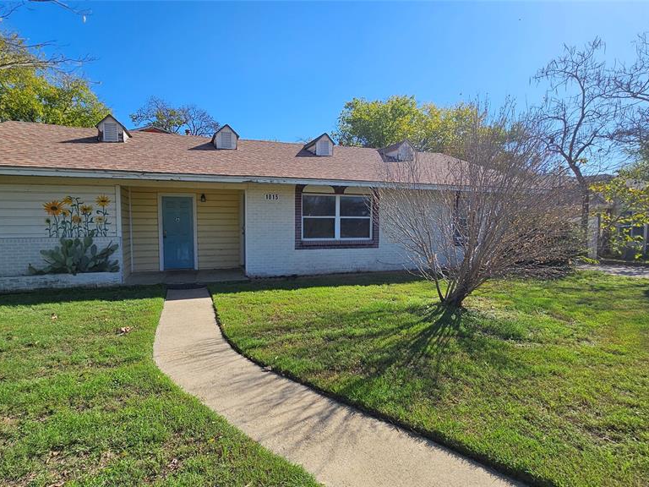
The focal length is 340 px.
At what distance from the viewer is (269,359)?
12.9 ft

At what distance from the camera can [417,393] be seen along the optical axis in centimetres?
329

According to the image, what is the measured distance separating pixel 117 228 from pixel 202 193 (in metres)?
2.79

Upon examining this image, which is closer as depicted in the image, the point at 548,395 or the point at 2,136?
the point at 548,395

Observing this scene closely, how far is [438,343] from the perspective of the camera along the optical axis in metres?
4.57

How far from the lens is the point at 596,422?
295 centimetres

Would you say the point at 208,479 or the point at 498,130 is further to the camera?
the point at 498,130

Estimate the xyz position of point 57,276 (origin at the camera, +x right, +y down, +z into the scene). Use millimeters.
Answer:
(-6225, 770, 7371)

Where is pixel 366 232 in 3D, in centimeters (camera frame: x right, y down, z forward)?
(126, -36, 1071)

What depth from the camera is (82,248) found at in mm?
7681

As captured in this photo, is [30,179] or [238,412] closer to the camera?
[238,412]

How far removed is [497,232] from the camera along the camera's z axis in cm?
540

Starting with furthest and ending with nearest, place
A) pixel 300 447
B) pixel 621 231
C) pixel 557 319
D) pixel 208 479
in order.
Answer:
pixel 621 231
pixel 557 319
pixel 300 447
pixel 208 479

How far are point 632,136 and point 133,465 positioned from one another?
18.5 m

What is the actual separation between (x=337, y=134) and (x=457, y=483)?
113ft

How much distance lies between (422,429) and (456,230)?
3.80m

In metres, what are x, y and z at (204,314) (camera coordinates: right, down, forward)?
(-2.14, 1.26, 5.82)

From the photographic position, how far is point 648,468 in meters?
2.42

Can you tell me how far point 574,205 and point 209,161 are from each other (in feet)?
27.5

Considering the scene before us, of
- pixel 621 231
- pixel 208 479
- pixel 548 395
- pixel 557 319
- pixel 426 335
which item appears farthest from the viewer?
pixel 621 231

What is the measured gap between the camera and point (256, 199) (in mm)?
9204

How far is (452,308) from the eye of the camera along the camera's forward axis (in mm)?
6100

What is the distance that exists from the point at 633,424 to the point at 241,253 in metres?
9.50
